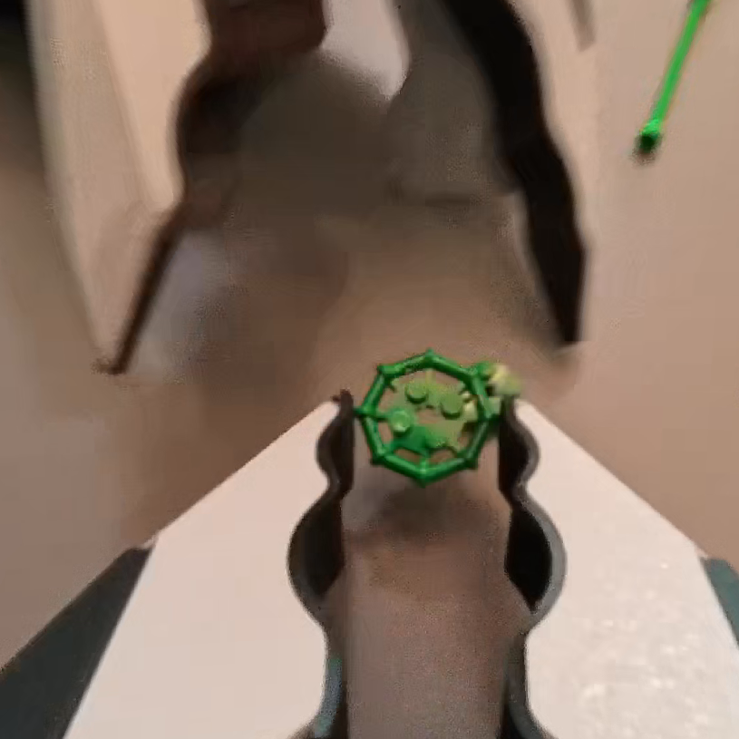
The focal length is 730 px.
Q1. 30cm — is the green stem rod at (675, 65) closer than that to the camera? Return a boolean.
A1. true

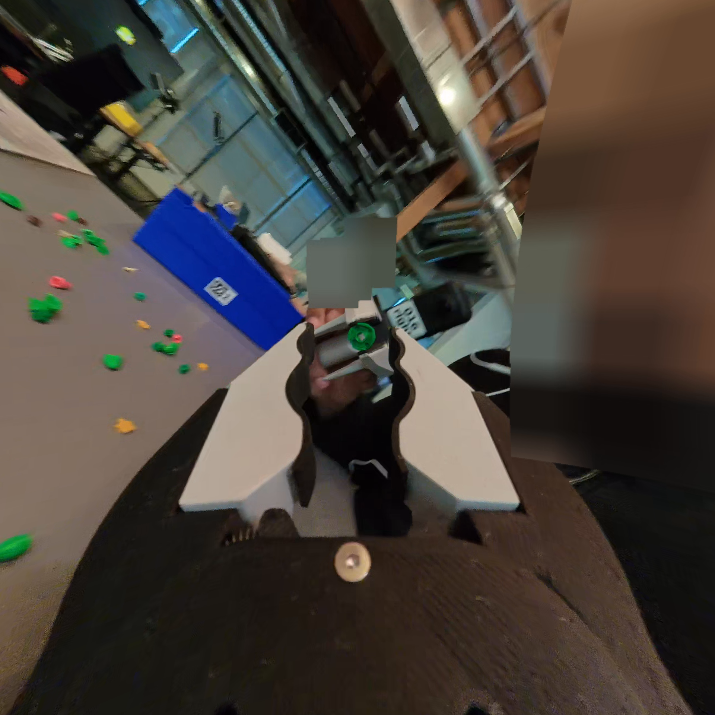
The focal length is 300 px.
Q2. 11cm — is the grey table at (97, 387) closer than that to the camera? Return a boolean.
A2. false

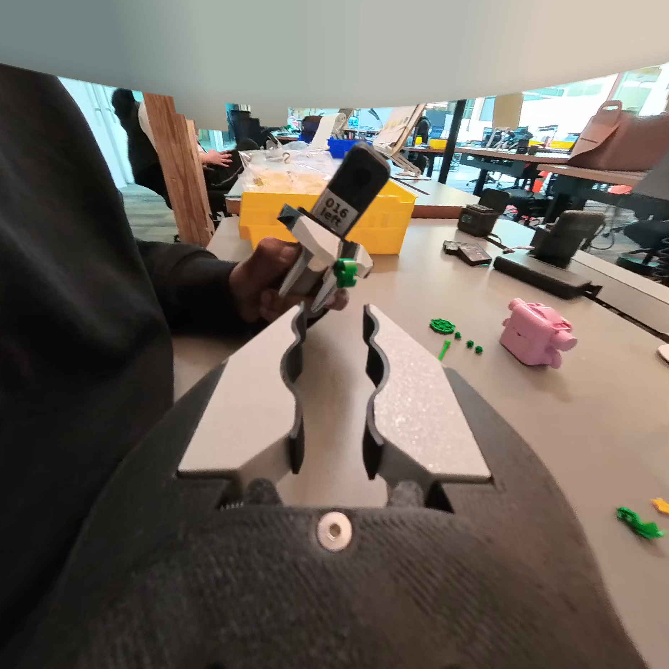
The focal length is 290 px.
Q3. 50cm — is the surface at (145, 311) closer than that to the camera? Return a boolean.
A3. true

